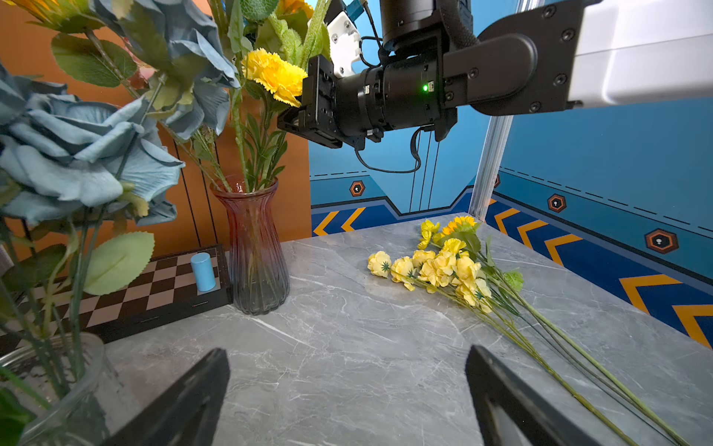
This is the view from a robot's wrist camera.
Question: If pixels are streamed from the bottom row upward, does the ruffled carnation arrive before the blue cylinder @ (x=203, y=271)?
[A] yes
[B] no
Answer: [B]

Question: With pixel x growing to the right, is the ruffled carnation's x-coordinate larger or smaller than the gripper's in the camera image?
[A] smaller
[B] larger
Answer: [A]

Question: If a depth image from this camera shows near things brighter, would the ruffled carnation appear brighter than the blue cylinder @ (x=203, y=271)?
[A] no
[B] yes
Answer: [B]

